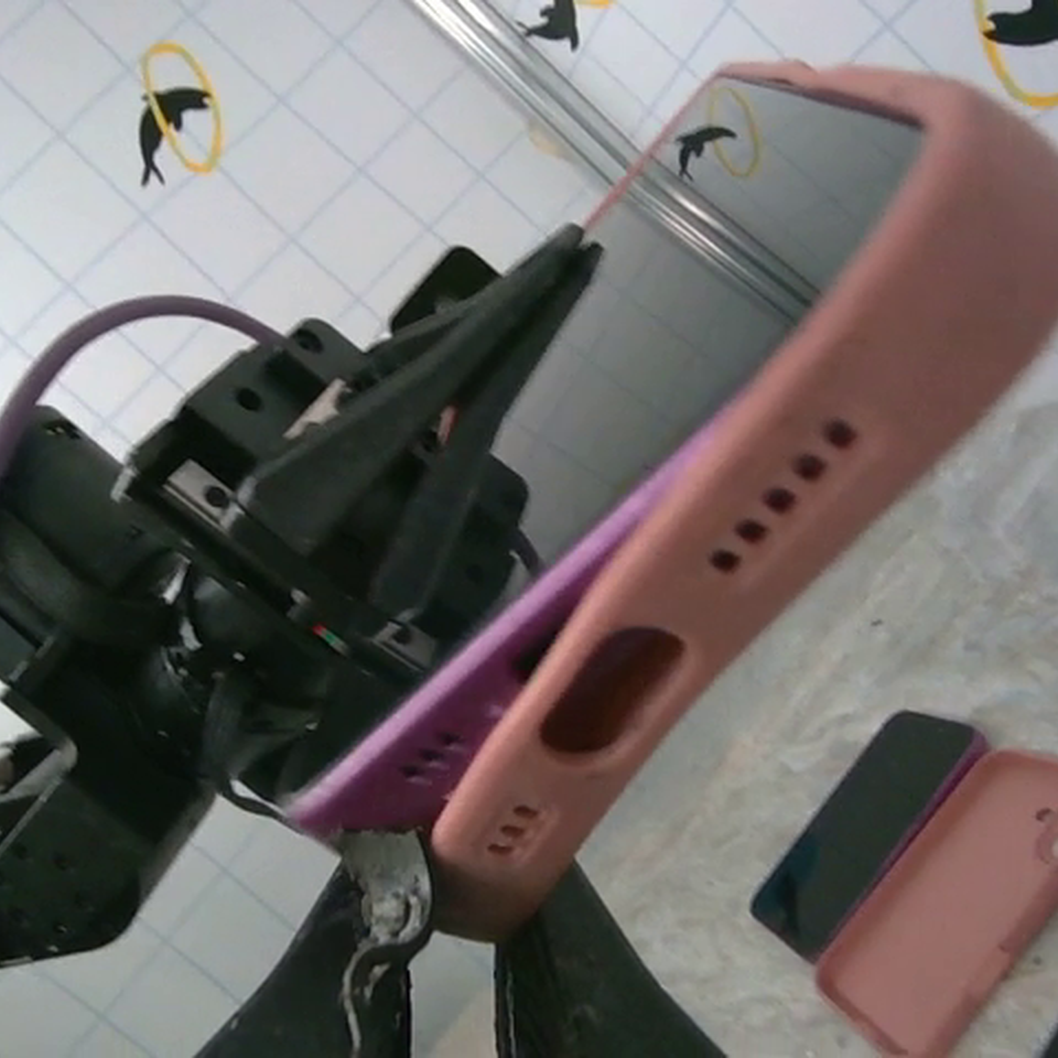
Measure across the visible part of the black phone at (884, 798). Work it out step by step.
True span: about 14.6 cm
Edge pixels: (777, 934), (949, 718)
Span in pixels = sqrt((949 - 777)^2 + (934 - 718)^2) = 276 px
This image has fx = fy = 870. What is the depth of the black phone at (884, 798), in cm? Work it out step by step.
Distance = focal length * true span / span in pixels = 870 * 14.6 / 276 = 46.0 cm
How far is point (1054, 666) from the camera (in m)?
0.441
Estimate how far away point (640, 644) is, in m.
0.061
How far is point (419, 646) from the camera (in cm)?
18.4
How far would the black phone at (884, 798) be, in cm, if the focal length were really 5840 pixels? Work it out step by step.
Distance = focal length * true span / span in pixels = 5840 * 14.6 / 276 = 308.9 cm
